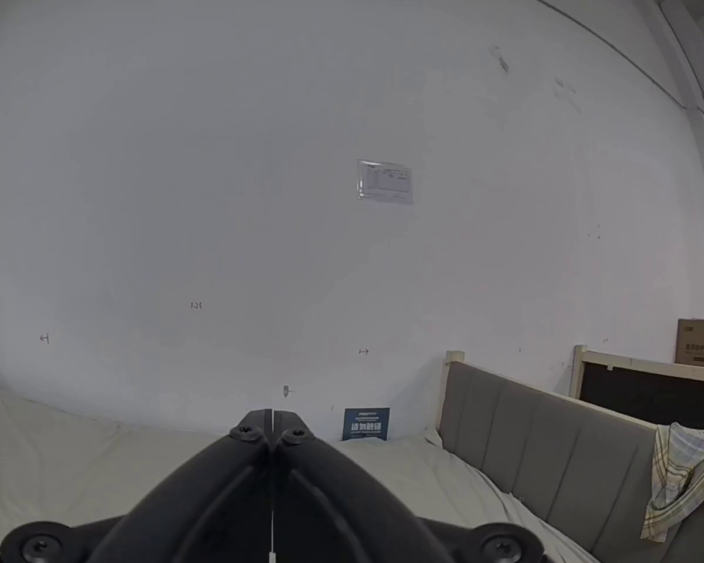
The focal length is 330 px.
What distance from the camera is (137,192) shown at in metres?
1.025

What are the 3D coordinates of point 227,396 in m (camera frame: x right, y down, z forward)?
(-0.428, 0.415, 1.081)

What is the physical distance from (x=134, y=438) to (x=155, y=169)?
971 millimetres

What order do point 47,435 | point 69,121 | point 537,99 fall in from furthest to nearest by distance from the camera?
1. point 537,99
2. point 69,121
3. point 47,435

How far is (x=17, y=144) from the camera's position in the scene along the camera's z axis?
86.4 centimetres

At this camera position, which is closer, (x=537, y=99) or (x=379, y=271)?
(x=379, y=271)

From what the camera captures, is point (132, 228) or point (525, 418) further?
point (132, 228)

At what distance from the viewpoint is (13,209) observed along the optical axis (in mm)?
866

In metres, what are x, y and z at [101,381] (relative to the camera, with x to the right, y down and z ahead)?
(-0.907, 0.391, 0.958)

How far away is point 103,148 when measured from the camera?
986mm

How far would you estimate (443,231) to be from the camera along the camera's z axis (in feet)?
4.330

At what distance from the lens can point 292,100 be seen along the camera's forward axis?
1.186 m

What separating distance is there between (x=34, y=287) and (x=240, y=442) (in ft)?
4.749

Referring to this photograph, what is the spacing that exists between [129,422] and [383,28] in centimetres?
203.9

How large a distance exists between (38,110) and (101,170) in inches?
21.60

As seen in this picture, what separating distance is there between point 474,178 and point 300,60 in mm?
893

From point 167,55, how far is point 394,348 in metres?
1.536

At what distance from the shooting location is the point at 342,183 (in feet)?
4.007

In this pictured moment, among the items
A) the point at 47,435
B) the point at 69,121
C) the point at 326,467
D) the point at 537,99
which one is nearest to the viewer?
the point at 326,467

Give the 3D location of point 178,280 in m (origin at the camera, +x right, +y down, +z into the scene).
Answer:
(-0.601, -0.003, 1.057)

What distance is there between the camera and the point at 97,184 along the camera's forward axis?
980 millimetres

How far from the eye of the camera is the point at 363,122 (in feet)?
4.120

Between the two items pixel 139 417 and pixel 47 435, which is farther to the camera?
pixel 139 417
